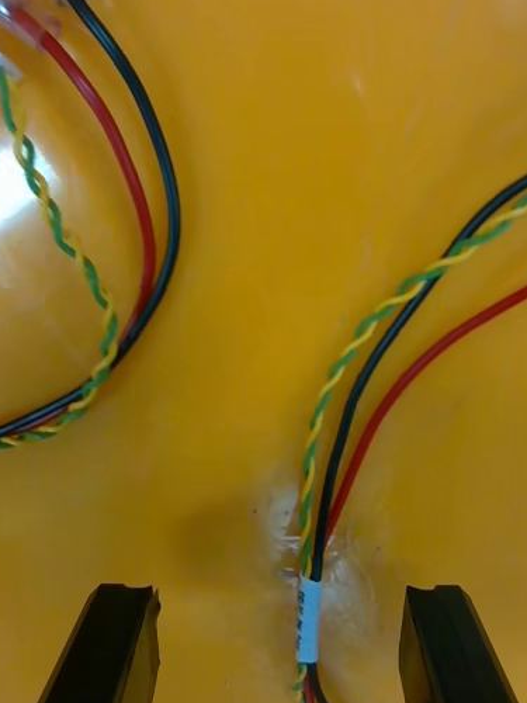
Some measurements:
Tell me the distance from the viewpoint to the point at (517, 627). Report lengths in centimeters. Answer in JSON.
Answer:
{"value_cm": 11.9}
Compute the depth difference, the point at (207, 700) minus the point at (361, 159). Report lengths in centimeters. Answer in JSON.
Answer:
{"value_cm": 5.0}
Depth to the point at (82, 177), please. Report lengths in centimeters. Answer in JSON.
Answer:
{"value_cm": 8.6}
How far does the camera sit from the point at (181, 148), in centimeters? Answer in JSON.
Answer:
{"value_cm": 8.4}
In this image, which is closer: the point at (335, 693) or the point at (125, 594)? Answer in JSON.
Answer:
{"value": "point at (125, 594)"}
